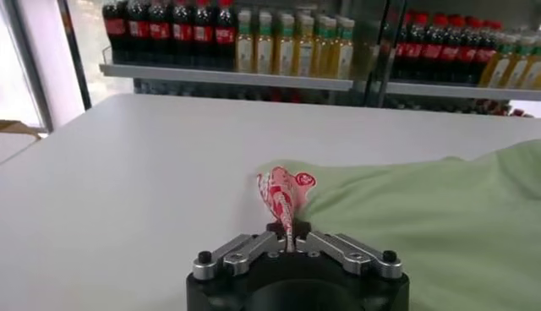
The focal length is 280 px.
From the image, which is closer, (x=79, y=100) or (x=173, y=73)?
(x=173, y=73)

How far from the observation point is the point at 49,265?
0.19m

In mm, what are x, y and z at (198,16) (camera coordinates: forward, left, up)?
(916, 239, 473)

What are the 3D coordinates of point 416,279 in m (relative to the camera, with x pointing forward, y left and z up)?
(0.189, -0.100, -0.081)

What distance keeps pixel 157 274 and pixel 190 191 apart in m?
0.10

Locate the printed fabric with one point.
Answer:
[281,193]

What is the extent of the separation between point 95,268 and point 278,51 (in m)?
0.93

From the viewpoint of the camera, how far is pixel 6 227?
215 millimetres

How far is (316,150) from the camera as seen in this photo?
37.0cm

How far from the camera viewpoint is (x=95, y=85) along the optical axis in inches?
59.53

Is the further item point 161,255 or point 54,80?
point 54,80

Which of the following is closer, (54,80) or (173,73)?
(173,73)

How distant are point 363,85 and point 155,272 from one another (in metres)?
0.95

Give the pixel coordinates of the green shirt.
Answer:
(422, 220)

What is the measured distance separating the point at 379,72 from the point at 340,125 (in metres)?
0.59

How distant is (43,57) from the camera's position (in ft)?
5.10

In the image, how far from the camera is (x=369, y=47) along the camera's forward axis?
36.64 inches

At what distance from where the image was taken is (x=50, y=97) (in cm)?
166.2

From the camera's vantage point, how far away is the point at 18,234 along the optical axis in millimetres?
210
